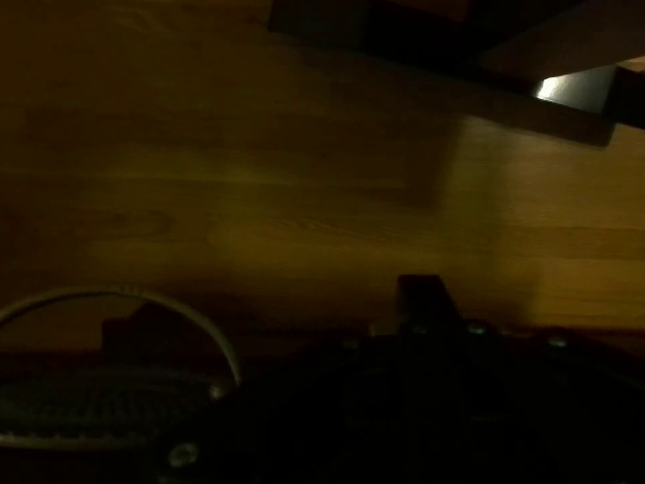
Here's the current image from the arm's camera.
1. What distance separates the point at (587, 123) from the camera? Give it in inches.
32.8 in, roughly.
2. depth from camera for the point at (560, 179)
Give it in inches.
33.6 in from the camera.
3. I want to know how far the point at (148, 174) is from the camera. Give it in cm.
The point at (148, 174) sits about 86.0 cm away.
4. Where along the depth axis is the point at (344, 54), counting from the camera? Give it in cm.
Its depth is about 81.0 cm.
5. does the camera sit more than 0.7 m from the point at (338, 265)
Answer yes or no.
yes
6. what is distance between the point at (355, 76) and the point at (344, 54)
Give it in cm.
4.0 cm
